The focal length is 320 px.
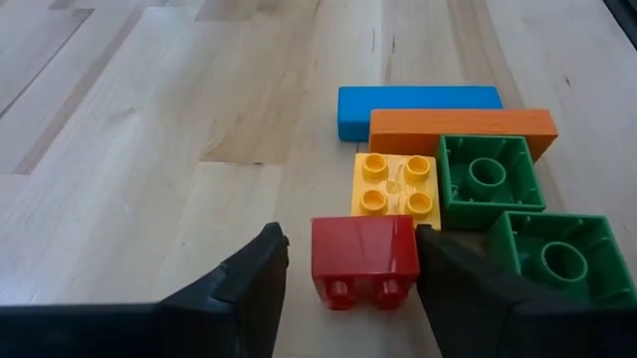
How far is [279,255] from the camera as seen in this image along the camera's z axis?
87 mm

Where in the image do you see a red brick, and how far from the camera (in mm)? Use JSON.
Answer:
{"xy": [363, 260], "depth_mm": 90}

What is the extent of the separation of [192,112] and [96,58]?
0.098 meters

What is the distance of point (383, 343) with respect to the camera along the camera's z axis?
110 millimetres

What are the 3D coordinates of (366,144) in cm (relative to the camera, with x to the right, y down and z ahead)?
(2.2, -1.8, 15.7)

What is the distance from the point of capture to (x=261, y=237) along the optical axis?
94 mm

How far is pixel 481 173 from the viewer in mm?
125

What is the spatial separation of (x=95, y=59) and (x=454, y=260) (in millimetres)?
250

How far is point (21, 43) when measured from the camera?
0.230 metres

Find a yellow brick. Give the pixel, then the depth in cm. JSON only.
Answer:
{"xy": [396, 187], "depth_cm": 12.0}

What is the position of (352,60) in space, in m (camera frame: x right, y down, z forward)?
(0.019, -0.073, 0.193)

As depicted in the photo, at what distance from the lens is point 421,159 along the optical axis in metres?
0.123

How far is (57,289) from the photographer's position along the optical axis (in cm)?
12.9

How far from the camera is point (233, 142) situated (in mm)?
165

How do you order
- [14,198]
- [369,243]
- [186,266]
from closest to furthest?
[369,243]
[186,266]
[14,198]

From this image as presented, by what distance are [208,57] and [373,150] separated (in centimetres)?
13.3

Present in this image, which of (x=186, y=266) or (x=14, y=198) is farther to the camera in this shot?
(x=14, y=198)

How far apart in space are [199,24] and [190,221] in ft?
0.516

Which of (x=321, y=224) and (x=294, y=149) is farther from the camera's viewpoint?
(x=294, y=149)
